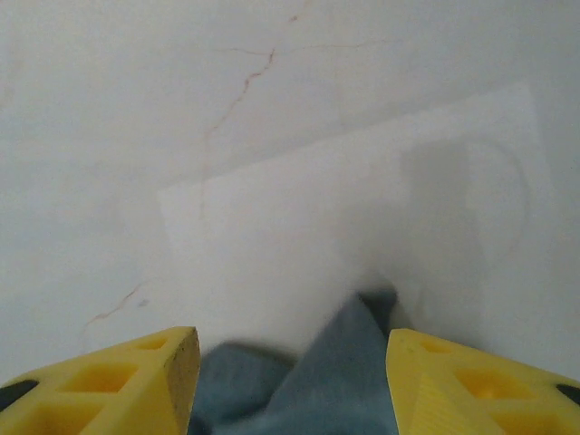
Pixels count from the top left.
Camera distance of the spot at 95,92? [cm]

21.8

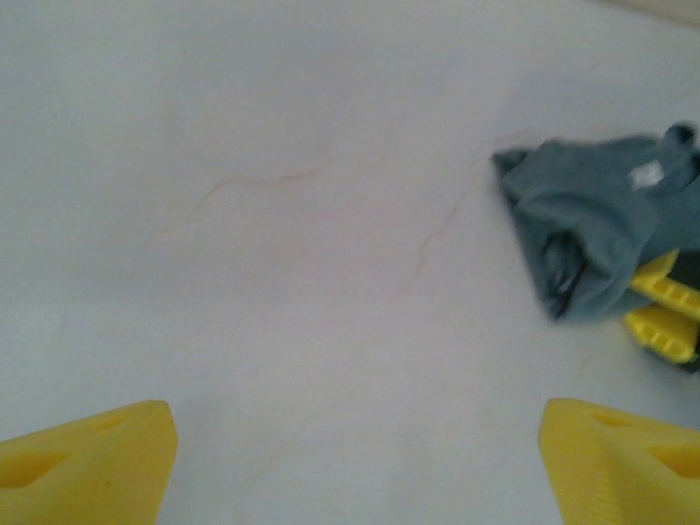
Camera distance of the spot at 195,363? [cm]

25.7

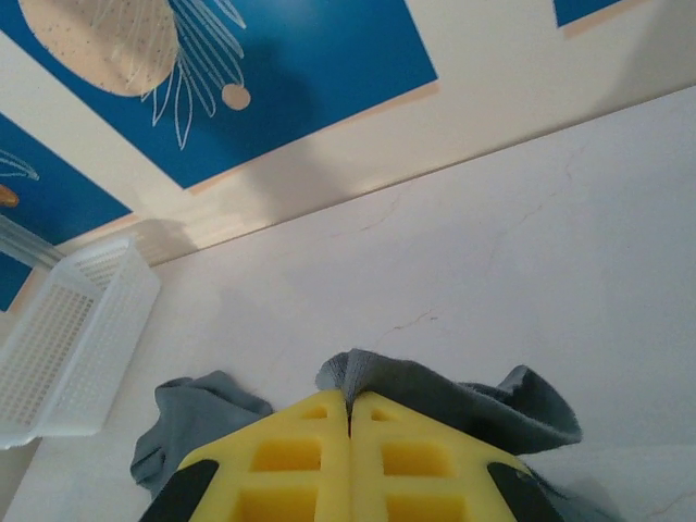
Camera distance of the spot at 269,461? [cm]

7.2

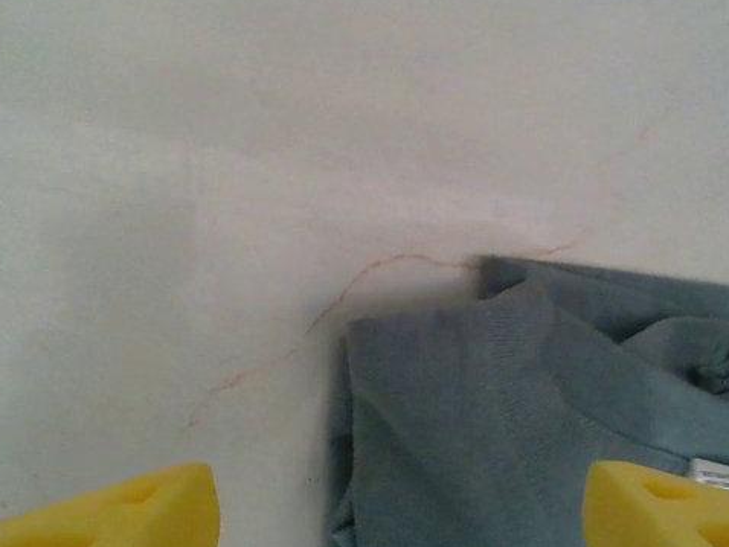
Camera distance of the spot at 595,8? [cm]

18.8

